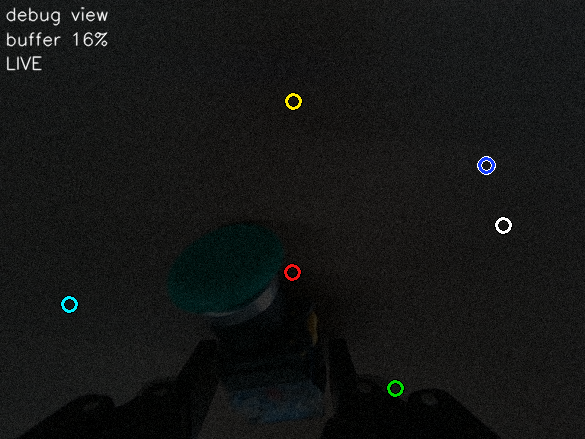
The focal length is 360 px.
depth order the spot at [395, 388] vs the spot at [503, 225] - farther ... The spot at [395, 388]
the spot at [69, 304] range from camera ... 15 cm
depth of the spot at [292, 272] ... 14 cm
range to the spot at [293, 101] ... 10 cm
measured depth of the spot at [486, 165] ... 11 cm
